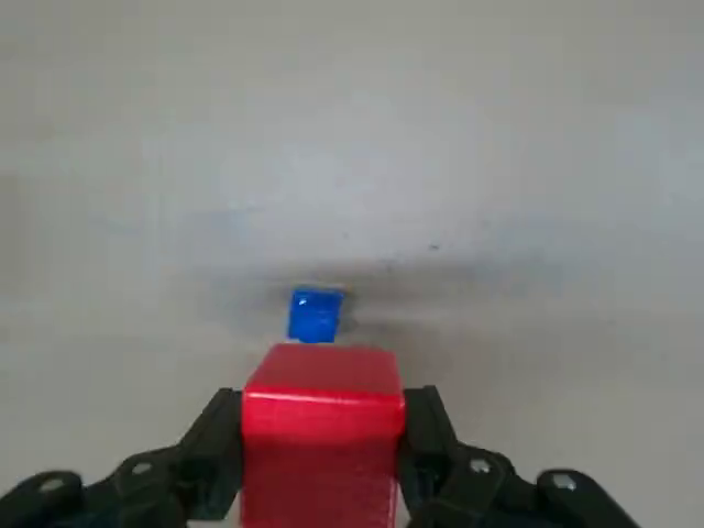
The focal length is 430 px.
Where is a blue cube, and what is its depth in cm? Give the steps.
Position in the image: (316, 307)
Edges: (289, 313), (339, 318)
Apparent span = √((339 - 289)² + (318 - 313)²) = 50 px
Actual span ≈ 3.2 cm
Depth = focal length · actual span / apparent span = 430 · 3.2 / 50 = 27.5 cm
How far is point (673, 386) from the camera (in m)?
0.315
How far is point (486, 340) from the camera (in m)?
0.312
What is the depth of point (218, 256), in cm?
30.6
